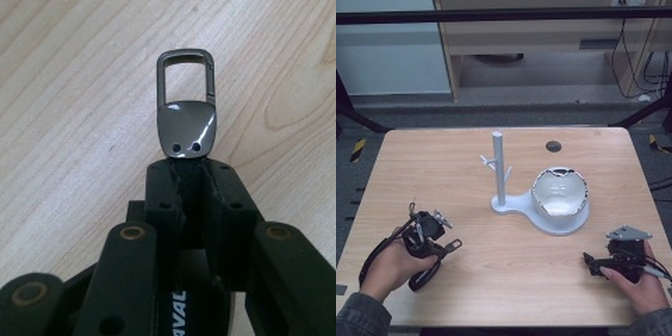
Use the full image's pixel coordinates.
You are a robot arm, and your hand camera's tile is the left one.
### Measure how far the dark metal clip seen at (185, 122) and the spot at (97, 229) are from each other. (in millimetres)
About 75 mm.

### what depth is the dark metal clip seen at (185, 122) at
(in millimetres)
About 106 mm.

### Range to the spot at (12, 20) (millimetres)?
About 147 mm.

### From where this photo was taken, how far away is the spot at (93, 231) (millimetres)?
About 149 mm.

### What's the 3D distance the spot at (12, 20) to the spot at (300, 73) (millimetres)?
About 145 mm.

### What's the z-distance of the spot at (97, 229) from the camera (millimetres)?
About 149 mm.

